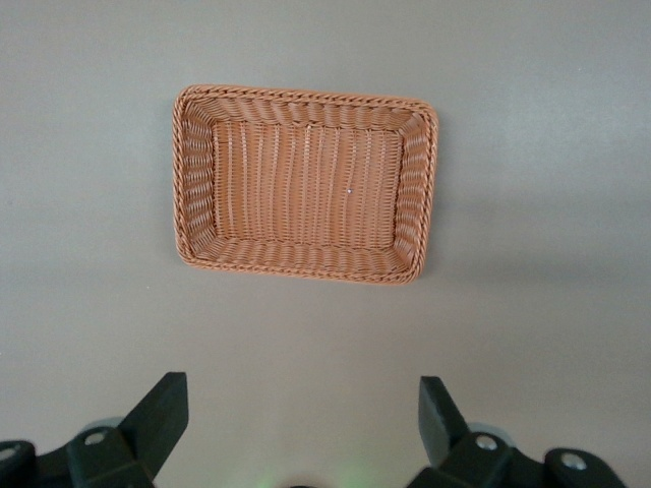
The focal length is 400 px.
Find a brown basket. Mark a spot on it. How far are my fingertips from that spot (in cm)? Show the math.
Where the fingertips would meet: pixel (303, 397), depth ~ 16.4 cm
Brown basket: pixel (305, 182), depth ~ 57.9 cm
Forward = object depth - fingertip depth = 57.9 - 16.4 = 41.5 cm
Right of the fingertips ~ -2.3 cm
Down from the fingertips ~ -15.9 cm
Total distance = sqrt(forward**2 + right**2 + down**2) = sqrt(41.5**2 + (-2.3)**2 + (-15.9)**2) = 44.5 cm
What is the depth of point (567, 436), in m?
0.648
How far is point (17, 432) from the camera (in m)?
0.694
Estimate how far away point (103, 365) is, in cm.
66.0
